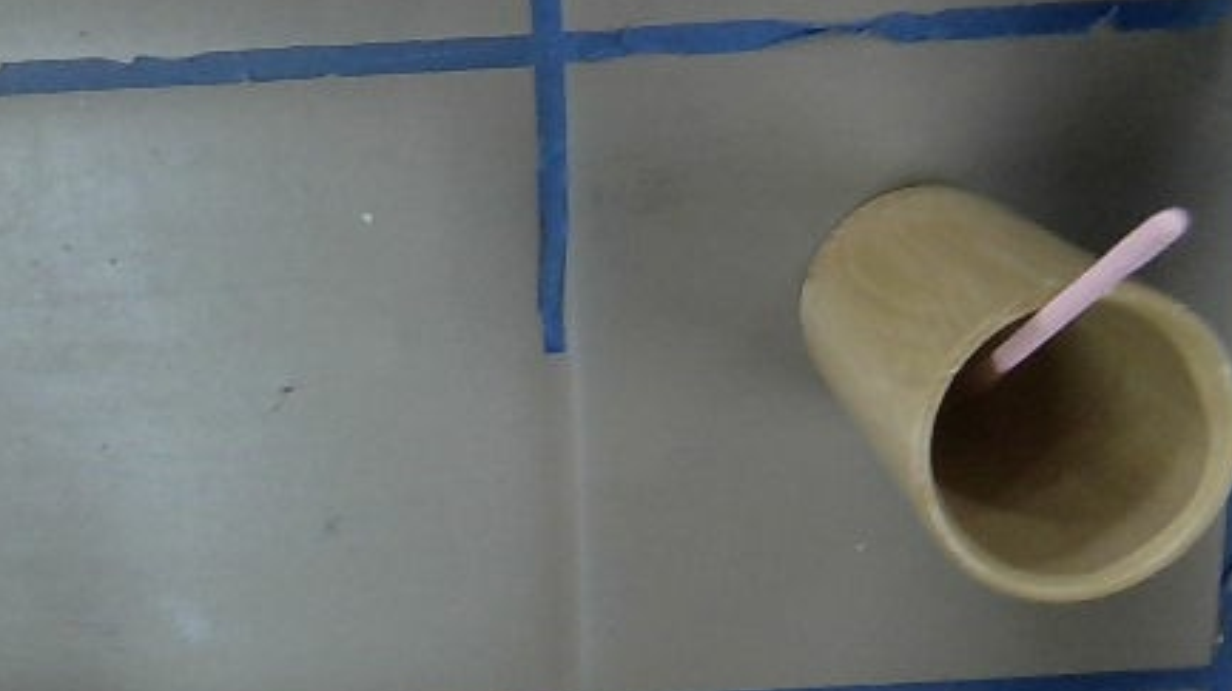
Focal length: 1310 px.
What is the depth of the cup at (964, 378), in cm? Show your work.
Actual size ≈ 14.2 cm
Opposite edges: (802, 290), (1214, 516)
Size in the image = sqrt((1214 - 802)^2 + (516 - 290)^2) = 470 px
Depth = focal length * actual size / size in the image = 1310 * 14.2 / 470 = 39.6 cm
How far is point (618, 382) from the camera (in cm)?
44.6
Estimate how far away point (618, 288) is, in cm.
43.7
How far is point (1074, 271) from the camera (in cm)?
32.2
